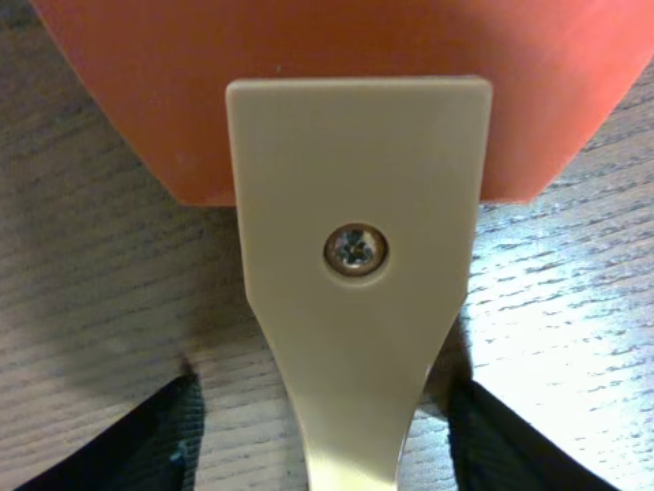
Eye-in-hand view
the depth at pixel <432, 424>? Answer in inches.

4

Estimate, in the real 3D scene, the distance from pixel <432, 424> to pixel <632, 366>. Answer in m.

0.04

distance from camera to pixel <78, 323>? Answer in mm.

90

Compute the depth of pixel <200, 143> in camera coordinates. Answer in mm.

60

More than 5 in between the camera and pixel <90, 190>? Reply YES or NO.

NO.

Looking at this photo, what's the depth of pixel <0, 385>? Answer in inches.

4

